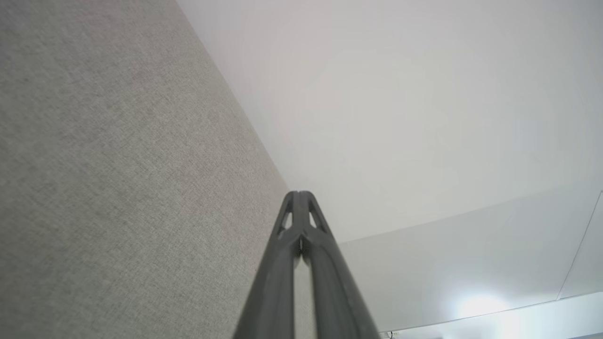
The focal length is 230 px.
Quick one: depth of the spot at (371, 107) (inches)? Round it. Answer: about 21 in
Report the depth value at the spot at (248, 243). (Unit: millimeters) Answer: about 269 mm
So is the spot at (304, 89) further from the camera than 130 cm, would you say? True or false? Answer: false
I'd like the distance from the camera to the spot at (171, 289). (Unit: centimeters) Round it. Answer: about 17 cm
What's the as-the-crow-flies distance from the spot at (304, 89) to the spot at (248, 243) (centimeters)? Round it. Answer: about 39 cm
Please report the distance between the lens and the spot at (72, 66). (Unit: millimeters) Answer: about 152 mm
